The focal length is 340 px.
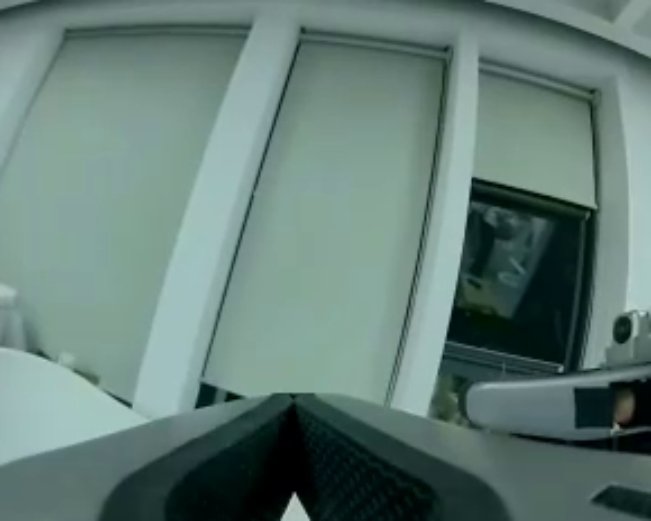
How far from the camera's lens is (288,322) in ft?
4.708

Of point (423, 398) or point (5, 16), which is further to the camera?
point (5, 16)

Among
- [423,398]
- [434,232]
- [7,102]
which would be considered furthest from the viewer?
[7,102]

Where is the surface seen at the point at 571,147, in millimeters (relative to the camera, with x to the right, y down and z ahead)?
(1259, -545, 1495)

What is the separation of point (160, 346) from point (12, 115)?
6.242ft

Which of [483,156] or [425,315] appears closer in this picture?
[425,315]

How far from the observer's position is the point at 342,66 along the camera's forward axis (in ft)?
5.244

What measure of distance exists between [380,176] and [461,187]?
0.369 m

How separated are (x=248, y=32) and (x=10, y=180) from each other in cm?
178.1

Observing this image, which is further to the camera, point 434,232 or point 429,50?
point 429,50

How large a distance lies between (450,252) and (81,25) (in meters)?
2.704

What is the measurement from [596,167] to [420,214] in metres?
0.992

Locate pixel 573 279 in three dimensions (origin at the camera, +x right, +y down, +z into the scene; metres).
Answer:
(1.194, 0.108, 1.479)

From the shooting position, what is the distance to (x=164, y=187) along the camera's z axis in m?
1.549

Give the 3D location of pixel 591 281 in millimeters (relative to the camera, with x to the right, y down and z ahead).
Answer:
(1254, 119, 1419)

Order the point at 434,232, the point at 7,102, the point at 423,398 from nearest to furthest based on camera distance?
1. the point at 423,398
2. the point at 434,232
3. the point at 7,102

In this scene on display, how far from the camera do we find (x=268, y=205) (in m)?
1.510

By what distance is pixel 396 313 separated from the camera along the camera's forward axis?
142.2 centimetres

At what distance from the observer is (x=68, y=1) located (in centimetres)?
159.9

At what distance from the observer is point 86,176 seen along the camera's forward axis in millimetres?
1577

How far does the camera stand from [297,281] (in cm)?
145.8

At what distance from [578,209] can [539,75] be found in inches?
28.58

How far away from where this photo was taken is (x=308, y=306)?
4.726ft
